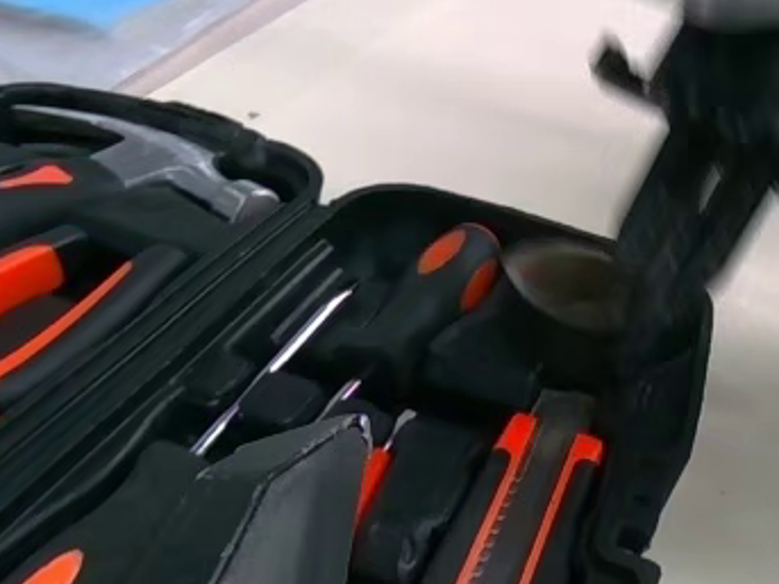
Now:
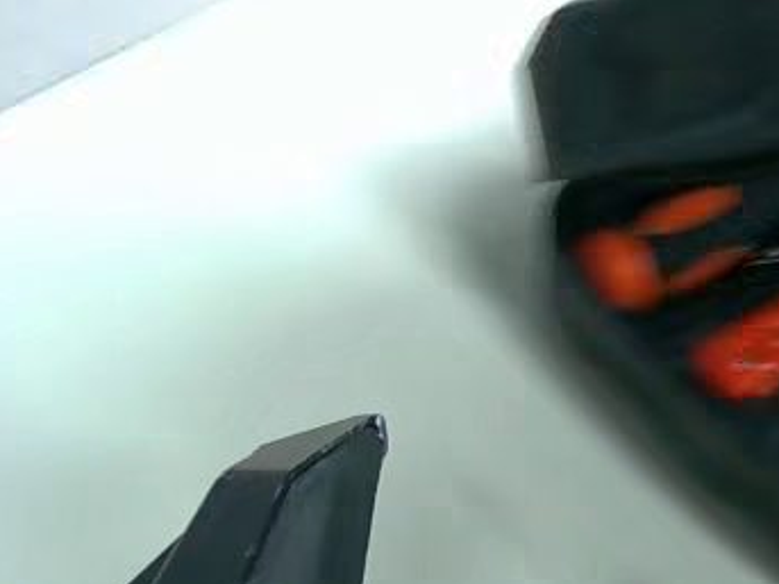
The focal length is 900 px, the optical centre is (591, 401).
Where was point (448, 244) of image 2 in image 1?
out of view
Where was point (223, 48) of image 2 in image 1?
out of view
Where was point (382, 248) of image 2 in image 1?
out of view
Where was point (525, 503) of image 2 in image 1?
out of view
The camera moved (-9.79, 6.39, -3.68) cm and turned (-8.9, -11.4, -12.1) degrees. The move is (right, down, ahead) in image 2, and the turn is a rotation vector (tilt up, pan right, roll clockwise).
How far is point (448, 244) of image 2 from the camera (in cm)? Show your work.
In image 1: out of view, so can't triangulate
Depth ≈ 21.6 cm
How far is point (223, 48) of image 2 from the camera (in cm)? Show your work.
In image 1: out of view, so can't triangulate
Depth ≈ 25.2 cm
